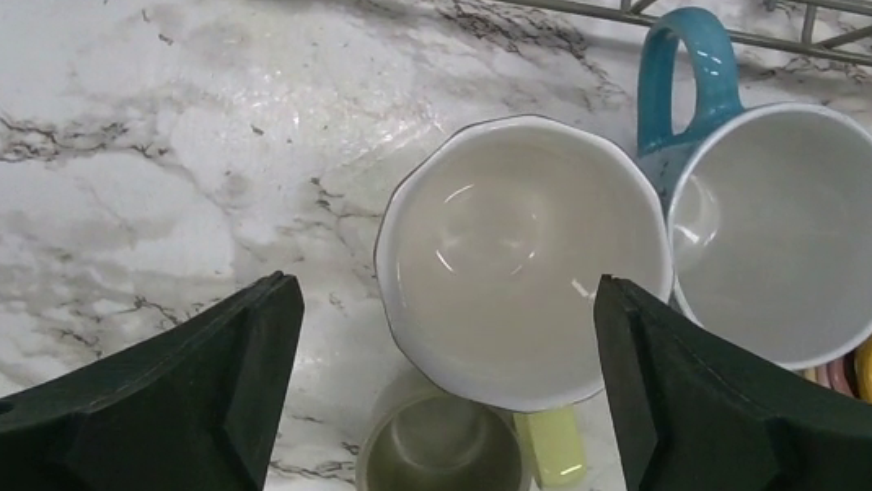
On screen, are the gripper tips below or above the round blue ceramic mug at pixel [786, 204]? below
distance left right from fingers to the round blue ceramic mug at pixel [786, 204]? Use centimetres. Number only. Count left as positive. -12.7
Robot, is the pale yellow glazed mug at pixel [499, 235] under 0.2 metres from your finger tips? yes
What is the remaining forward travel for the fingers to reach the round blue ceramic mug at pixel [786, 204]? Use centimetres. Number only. 7.8
